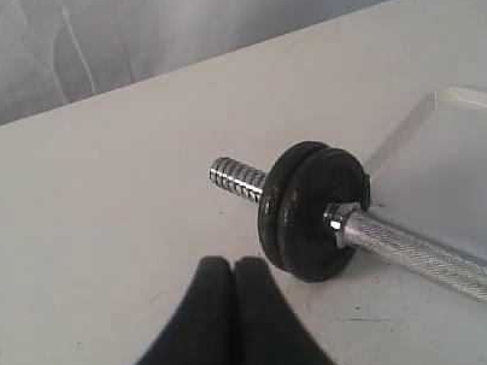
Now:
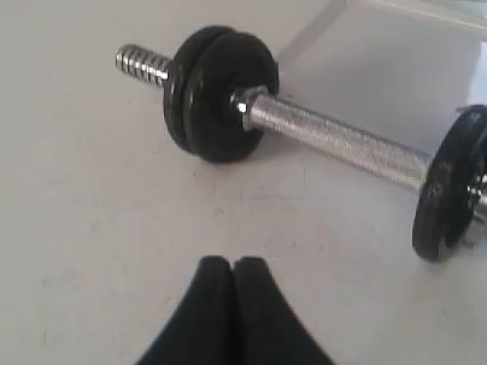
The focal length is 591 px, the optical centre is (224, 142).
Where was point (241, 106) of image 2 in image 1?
[335, 223]
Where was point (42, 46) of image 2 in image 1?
[138, 152]
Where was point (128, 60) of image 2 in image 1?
[221, 173]
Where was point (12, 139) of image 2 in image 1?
[111, 248]
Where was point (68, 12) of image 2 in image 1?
[160, 117]
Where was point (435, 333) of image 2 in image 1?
out of view
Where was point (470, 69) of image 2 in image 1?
out of view
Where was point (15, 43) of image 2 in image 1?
[112, 150]
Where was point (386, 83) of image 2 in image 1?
[483, 192]
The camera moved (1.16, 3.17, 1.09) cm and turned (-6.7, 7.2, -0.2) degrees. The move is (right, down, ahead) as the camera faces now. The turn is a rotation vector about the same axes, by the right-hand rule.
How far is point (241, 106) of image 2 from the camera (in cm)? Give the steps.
Same point in image 1: (335, 223)
Lens distortion: small
Corrected for the turn = (335, 223) rotated by (6.7, -7.2, 0.2) degrees = (259, 153)
Disparity in y = 153 - 106 = 47 px
Pixels from centre = 153 - 142 = 11 px
Depth = (focal length * move down - pixels from centre * move ahead) / disparity = (591 * 3.17 - 11 * 1.09) / 47 = (1873.47 - 11.99) / 47 = 1861.48 / 47 = 39.6 cm
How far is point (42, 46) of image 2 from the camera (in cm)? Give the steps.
Same point in image 1: (138, 152)
Lens distortion: small
Corrected for the turn = (138, 152) rotated by (6.7, -7.2, 0.2) degrees = (60, 81)
Disparity in y = 81 - 46 = 35 px
Pixels from centre = 81 - 142 = -61 px
Depth = (focal length * move down - pixels from centre * move ahead) / disparity = (591 * 3.17 - (-61) * 1.09) / 35 = (1873.47 - (-66.49)) / 35 = 1939.96 / 35 = 55.4 cm
